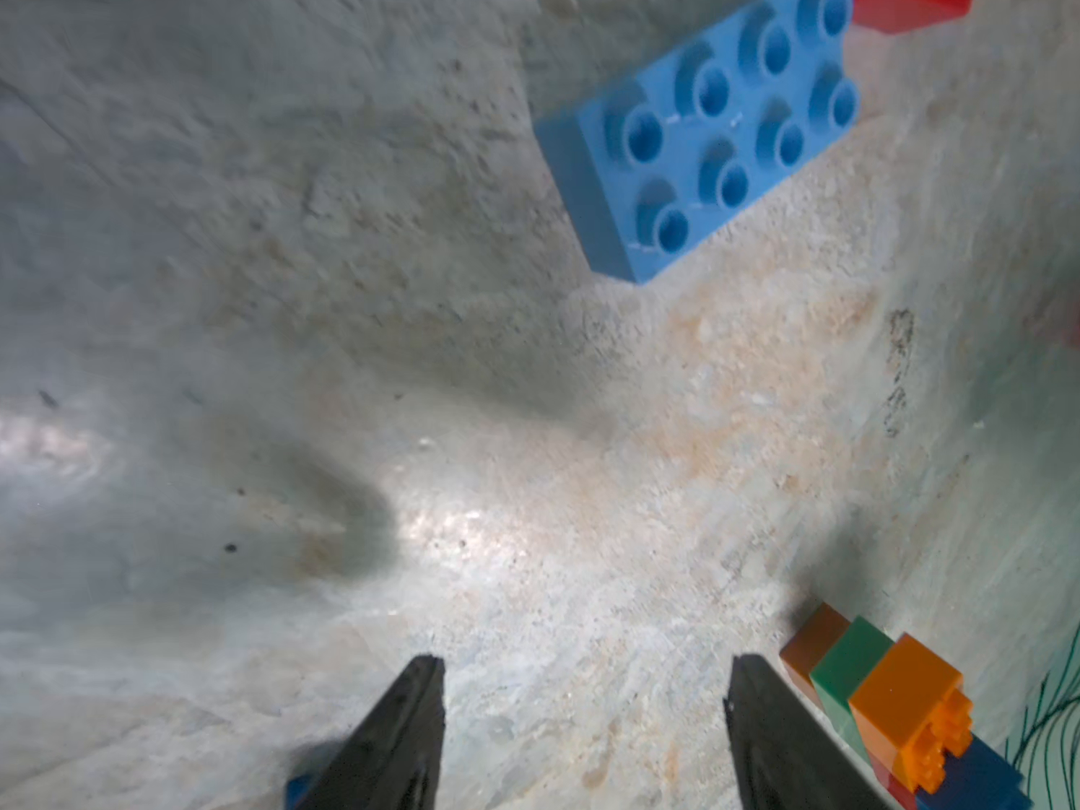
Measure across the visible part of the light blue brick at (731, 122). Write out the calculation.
Physical size ≈ 6.5 cm
Endpoints: (569, 214), (841, 60)
Size in the image = √((841 − 569)² + (214 − 60)²) = 313 px
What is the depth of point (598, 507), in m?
0.14
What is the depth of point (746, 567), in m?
0.18
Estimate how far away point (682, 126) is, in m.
0.09
